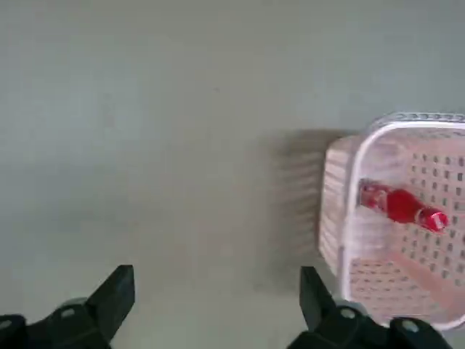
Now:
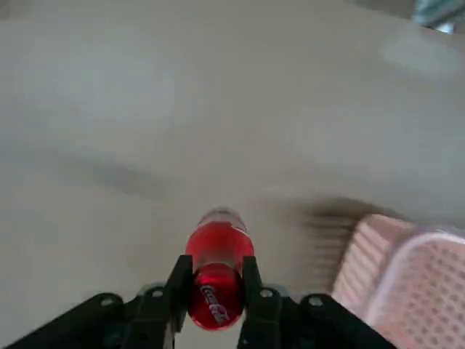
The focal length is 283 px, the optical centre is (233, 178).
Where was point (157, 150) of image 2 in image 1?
[87, 127]
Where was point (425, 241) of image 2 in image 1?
[377, 136]
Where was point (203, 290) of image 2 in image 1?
moved
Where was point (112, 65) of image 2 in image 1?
[15, 48]
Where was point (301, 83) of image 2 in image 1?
[218, 17]
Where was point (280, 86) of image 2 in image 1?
[197, 26]
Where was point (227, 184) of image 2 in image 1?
[169, 145]
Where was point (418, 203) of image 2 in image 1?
[381, 116]
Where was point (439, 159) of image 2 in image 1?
[391, 63]
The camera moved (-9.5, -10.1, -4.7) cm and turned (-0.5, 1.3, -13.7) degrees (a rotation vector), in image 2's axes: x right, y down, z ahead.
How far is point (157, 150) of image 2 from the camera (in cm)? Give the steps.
Same point in image 1: (87, 127)
Lens distortion: small
Corrected for the turn = (87, 127) rotated by (0.5, -1.3, 13.7) degrees = (95, 89)
Parallax in x = 95 − 157 = -62 px
Pixels from centre = 95 − 233 = -138 px
Depth = (focal length × move right − pixels from centre × move ahead) ÷ parallax = (283 × (-9.5) − (-138) × (-4.7)) ÷ (-62) = (-2688.5 − 648.6) ÷ (-62) = -3337.1 ÷ (-62) = 53.8 cm
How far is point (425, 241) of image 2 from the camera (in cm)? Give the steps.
Same point in image 1: (377, 136)
Lens distortion: small
Corrected for the turn = (377, 136) rotated by (0.5, -1.3, 13.7) degrees = (375, 168)
Parallax in y = 168 − 241 = -73 px
Pixels from centre = 168 − 178 = -10 px
Depth = (focal length × move down − pixels from centre × move ahead) ÷ parallax = (283 × (-10.1) − (-10) × (-4.7)) ÷ (-73) = (-2858.3 − 47) ÷ (-73) = -2905.3 ÷ (-73) = 39.8 cm
